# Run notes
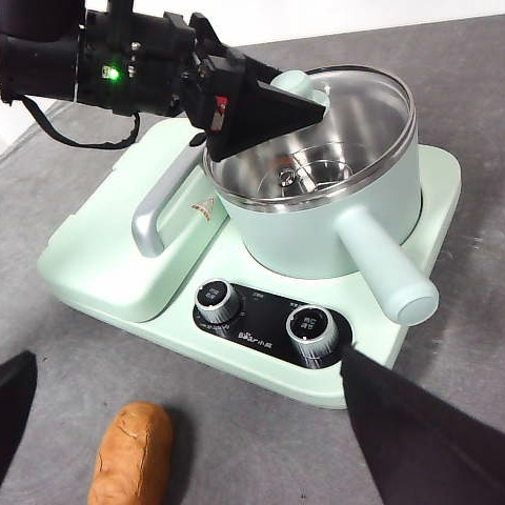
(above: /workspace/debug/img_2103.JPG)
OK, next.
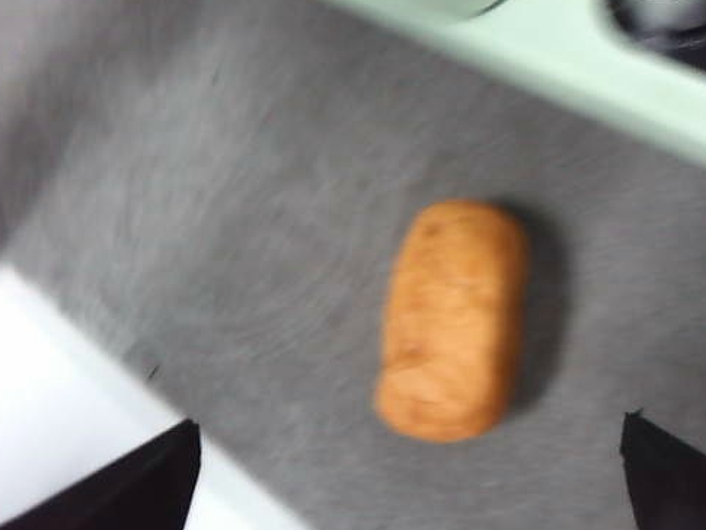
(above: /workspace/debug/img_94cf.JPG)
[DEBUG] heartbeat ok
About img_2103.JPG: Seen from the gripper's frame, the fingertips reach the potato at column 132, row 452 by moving 0.042 meters left, 0.195 meters down and 0.171 meters forward.
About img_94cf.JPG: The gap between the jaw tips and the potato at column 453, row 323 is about 0.107 meters.
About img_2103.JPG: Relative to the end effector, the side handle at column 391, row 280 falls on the right.
